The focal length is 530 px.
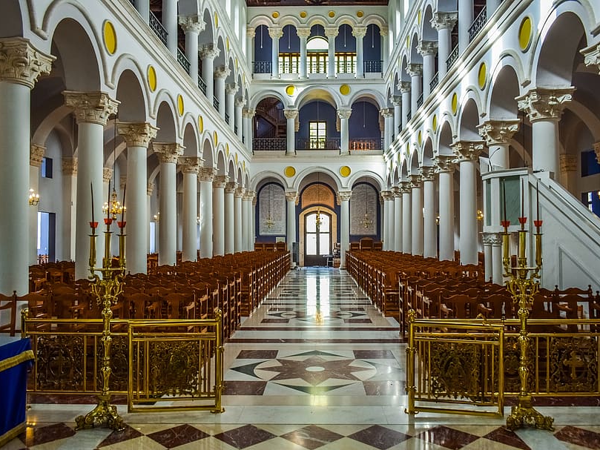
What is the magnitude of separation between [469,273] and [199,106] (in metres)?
10.3

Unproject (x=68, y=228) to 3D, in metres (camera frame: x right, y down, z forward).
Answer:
(-8.91, 0.14, 20.44)

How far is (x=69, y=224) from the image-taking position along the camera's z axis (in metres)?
20.4

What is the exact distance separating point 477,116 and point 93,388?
12.1 metres

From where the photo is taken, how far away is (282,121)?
113 feet

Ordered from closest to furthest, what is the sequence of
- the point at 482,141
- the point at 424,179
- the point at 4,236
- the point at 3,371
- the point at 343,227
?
the point at 3,371 → the point at 4,236 → the point at 482,141 → the point at 424,179 → the point at 343,227

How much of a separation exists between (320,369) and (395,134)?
20.8m

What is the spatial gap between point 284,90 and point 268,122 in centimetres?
512

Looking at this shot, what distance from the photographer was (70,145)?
20.6 m

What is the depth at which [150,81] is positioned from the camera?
41.4ft

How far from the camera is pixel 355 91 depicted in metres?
29.5

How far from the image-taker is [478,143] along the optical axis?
1444cm

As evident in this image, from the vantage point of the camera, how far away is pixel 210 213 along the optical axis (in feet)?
68.6

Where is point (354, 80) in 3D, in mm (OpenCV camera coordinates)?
(3037, -8103, 29435)

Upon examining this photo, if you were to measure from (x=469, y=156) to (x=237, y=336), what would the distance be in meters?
8.68

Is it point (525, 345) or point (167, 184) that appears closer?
point (525, 345)

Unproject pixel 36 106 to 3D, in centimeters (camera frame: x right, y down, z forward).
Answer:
(-795, -359, 1605)

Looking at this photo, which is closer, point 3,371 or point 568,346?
point 3,371

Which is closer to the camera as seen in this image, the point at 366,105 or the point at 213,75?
the point at 213,75

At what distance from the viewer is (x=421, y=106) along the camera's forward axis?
19.0m

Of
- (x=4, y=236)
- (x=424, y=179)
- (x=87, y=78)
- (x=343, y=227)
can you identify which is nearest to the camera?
(x=4, y=236)

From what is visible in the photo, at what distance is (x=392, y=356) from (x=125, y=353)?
3846 millimetres

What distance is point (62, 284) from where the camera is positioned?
8814 mm
